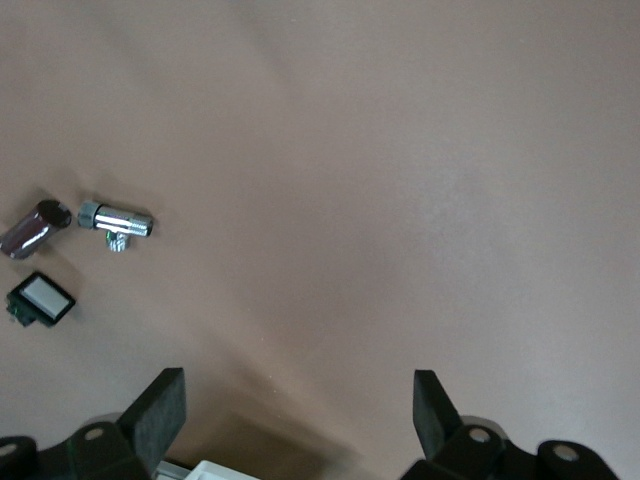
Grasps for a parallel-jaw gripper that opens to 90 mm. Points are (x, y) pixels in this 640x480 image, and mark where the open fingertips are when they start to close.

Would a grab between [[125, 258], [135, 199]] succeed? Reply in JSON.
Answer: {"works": true}

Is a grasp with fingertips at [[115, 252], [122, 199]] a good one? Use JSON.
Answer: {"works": true}

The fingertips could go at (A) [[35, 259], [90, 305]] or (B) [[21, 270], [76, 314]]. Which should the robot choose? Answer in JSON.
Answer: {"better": "B", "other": "misses"}

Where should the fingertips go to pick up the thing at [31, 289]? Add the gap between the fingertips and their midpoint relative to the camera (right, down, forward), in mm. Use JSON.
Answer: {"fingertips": [[22, 270], [68, 318]], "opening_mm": 66, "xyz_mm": [-286, 52, 396]}

